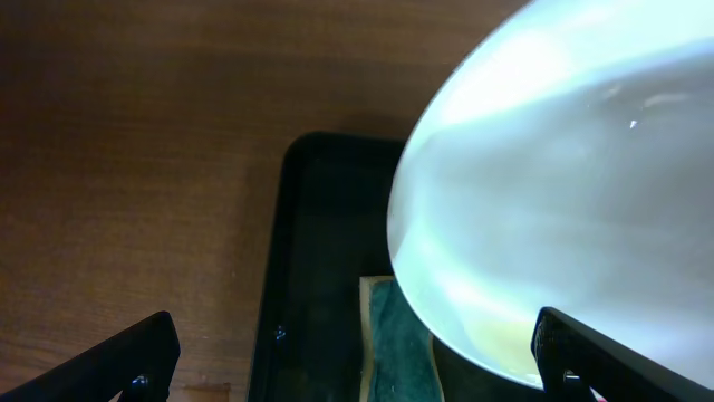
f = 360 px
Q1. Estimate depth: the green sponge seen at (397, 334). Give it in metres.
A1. ~0.230 m.

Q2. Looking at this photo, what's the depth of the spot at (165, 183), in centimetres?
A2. ~28.4 cm.

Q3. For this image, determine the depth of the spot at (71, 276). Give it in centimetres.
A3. ~26.4 cm.

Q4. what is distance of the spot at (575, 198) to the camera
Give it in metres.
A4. ~0.142 m.

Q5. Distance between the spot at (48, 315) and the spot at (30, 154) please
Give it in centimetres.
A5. ~13.0 cm.

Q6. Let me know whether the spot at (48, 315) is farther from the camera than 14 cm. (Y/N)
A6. Y.

